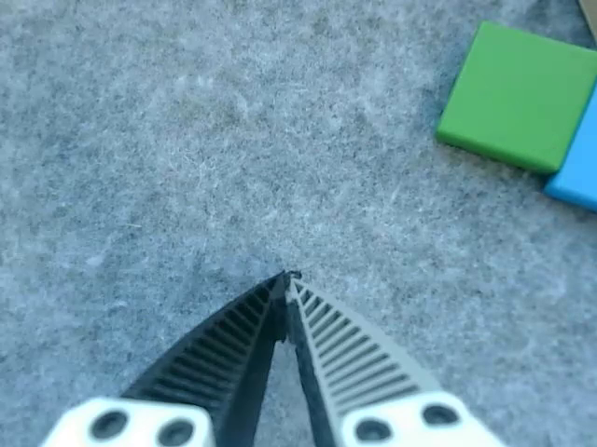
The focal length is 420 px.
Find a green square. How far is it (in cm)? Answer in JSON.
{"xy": [523, 88], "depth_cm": 11.9}
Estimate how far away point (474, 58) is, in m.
0.122
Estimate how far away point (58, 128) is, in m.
0.149
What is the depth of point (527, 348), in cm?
12.2
